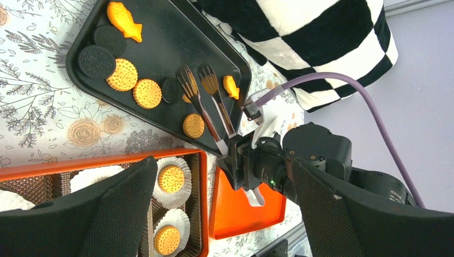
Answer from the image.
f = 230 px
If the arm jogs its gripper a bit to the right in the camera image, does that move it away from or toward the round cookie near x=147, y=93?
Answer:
away from
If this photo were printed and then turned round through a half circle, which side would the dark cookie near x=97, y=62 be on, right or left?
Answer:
right
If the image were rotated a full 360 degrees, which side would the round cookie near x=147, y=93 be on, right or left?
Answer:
left
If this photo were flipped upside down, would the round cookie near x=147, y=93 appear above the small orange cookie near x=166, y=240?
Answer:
no
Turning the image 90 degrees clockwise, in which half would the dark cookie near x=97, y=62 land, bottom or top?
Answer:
top
